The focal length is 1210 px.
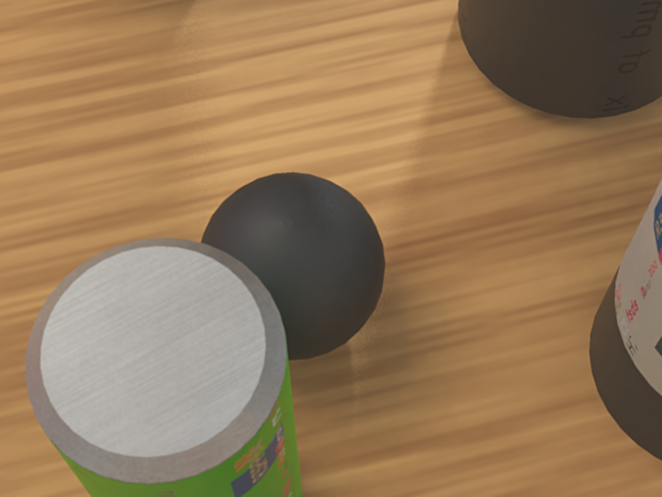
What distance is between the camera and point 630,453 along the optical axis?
0.37 m

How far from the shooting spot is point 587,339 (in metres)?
0.39

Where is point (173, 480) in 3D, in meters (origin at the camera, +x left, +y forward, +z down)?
(0.031, 0.233, 0.045)

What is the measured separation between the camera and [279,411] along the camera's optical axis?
0.25 metres

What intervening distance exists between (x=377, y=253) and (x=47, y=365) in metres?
0.14

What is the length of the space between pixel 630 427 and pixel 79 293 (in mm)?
191

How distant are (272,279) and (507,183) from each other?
0.360 ft

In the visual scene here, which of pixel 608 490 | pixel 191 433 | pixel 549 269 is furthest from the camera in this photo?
pixel 549 269

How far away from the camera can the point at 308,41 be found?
1.430ft

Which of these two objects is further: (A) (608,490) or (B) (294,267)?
(A) (608,490)

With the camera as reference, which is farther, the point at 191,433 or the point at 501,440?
the point at 501,440

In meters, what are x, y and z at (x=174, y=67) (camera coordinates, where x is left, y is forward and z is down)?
(0.056, 0.431, -0.065)

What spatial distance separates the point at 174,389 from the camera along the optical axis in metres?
0.24

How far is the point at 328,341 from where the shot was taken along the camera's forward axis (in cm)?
35.1

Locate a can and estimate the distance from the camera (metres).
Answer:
(165, 375), 0.238 metres

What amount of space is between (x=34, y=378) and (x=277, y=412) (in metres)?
0.05

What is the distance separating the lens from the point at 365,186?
0.41m

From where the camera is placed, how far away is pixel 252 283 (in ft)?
0.82
